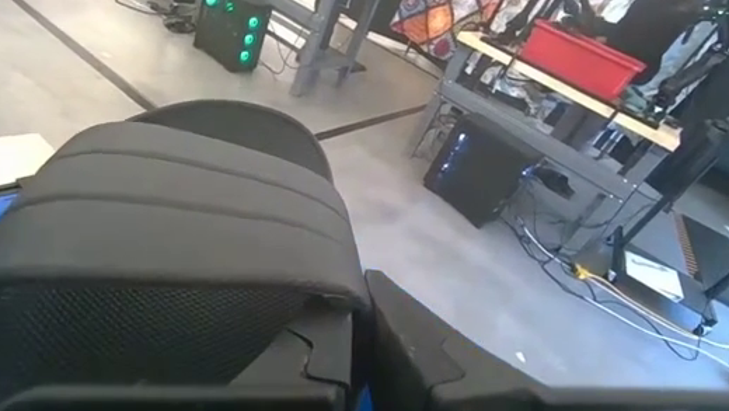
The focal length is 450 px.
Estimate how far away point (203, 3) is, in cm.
322.6
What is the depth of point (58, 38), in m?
2.719
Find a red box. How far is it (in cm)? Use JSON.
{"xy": [595, 68], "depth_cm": 228.7}
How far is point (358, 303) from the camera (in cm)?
9.1
